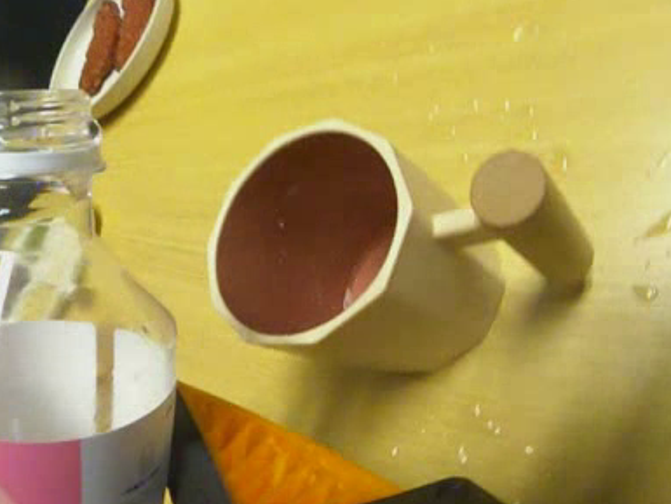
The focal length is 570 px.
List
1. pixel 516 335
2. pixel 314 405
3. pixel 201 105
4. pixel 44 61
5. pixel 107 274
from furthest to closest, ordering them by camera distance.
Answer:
pixel 44 61 → pixel 201 105 → pixel 314 405 → pixel 516 335 → pixel 107 274

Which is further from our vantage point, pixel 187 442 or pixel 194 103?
pixel 194 103

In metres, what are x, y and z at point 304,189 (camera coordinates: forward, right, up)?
(0.224, -0.012, 0.028)

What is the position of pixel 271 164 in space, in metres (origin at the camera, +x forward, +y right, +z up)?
(0.209, -0.024, 0.037)

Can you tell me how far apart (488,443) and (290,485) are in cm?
16.2

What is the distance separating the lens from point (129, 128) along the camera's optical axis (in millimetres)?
488

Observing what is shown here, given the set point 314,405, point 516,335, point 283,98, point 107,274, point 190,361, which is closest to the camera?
point 107,274

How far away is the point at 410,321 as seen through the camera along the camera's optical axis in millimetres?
200

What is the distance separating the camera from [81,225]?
10.7cm

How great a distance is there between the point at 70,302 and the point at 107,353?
1.4 cm

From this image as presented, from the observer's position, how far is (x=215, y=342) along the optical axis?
13.47 inches

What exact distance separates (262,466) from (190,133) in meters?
0.373

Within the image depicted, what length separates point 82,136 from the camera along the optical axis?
4.00 inches

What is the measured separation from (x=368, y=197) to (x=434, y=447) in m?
0.134

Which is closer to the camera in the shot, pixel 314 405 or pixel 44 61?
pixel 314 405

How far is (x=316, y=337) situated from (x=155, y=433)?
6.7cm

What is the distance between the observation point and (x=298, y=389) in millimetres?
300

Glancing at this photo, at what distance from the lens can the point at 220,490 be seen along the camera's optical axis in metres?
0.107

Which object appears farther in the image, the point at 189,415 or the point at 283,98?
the point at 283,98

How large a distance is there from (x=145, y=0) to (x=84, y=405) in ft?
1.941

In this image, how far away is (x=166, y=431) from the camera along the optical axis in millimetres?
123

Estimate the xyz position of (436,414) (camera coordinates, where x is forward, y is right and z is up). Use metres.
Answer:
(0.260, 0.055, -0.085)

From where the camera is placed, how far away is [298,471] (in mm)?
116
